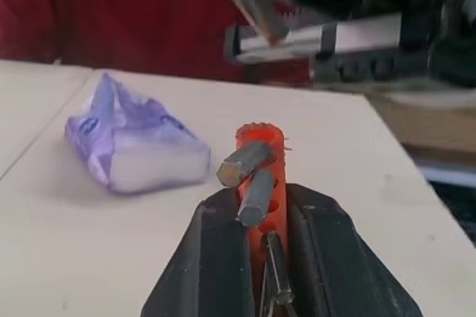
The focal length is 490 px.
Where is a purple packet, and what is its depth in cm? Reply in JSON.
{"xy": [134, 146], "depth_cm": 37.9}
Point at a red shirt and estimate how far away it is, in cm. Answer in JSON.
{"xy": [72, 0], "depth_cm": 75.7}
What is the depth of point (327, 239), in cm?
7.3
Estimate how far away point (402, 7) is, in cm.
10.8
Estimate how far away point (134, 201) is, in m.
0.388
